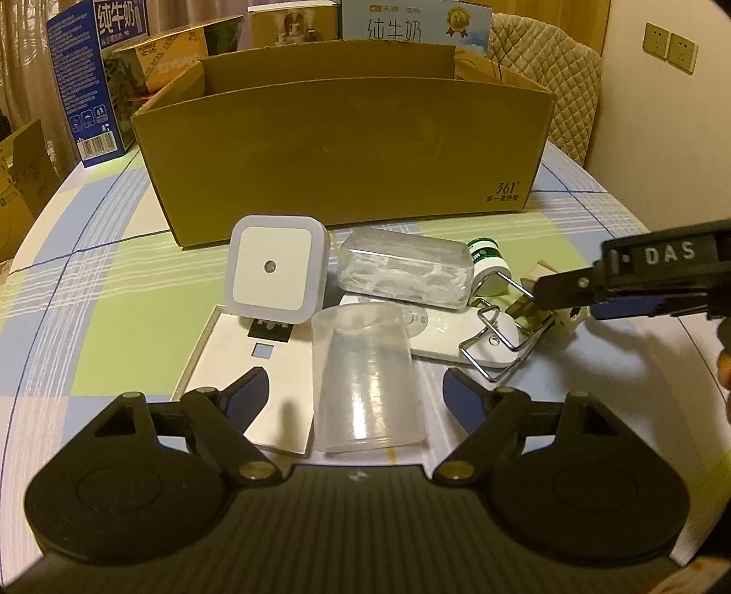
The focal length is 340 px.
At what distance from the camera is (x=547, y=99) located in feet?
0.72

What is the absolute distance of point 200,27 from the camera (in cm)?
31.4

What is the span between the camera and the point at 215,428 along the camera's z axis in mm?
74

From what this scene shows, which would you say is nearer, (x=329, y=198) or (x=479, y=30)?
(x=329, y=198)

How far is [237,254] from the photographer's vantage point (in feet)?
0.68

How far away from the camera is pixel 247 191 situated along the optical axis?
0.25 meters

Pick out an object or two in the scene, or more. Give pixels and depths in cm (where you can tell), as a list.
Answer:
- green-banded bottle [489, 265]: 22.1 cm
- clear case [406, 270]
- square white night light [273, 270]: 20.2 cm
- open cardboard box [343, 151]: 23.5 cm
- white remote [452, 333]: 20.0 cm
- wire clip [507, 344]

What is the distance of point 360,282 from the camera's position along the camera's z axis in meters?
0.21

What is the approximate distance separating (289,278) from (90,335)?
0.18 m

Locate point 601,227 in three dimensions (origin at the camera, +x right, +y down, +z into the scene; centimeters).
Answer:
(27.4, -7.0, 30.6)

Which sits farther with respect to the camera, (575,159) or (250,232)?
(575,159)

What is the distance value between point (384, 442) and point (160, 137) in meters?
0.24

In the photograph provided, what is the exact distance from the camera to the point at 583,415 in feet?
0.24

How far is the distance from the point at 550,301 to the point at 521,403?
3.38 inches

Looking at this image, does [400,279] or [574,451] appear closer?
[574,451]

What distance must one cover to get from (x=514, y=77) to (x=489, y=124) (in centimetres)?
9.6

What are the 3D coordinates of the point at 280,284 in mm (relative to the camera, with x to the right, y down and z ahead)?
(-46, -3, 199)

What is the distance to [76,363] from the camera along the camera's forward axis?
19.0cm
